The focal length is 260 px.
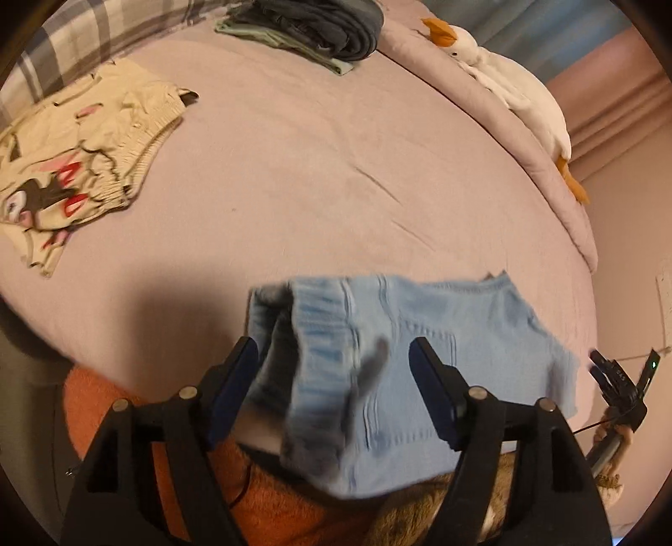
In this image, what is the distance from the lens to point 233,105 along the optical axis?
0.677ft

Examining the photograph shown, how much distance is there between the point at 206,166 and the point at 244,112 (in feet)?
0.27

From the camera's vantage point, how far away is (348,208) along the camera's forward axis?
0.23m

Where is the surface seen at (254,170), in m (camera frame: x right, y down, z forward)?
(-0.069, -0.088, 0.197)

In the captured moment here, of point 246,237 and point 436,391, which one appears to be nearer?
point 436,391

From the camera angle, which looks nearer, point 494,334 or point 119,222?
point 119,222

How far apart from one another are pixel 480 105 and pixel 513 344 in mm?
533

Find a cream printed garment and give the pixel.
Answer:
[70,169]

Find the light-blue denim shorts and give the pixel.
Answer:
(425, 332)

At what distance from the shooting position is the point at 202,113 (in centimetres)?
18.9

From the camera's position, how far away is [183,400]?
64 mm

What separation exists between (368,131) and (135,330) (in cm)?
30.8

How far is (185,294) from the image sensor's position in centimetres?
14.8

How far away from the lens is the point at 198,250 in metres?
0.16

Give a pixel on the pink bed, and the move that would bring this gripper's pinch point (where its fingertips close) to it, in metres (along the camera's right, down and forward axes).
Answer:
(315, 169), offset (-0.020, -0.132, 0.093)

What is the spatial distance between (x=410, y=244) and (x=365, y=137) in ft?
0.45

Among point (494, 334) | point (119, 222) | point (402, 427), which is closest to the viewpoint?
point (119, 222)

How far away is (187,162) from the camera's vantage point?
0.17 meters

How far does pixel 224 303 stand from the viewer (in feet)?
0.52

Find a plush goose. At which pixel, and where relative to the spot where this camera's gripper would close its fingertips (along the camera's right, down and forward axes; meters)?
(515, 93), offset (0.545, -0.591, 0.360)

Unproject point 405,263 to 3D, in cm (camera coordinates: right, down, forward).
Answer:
(6.4, -1.1, 23.6)
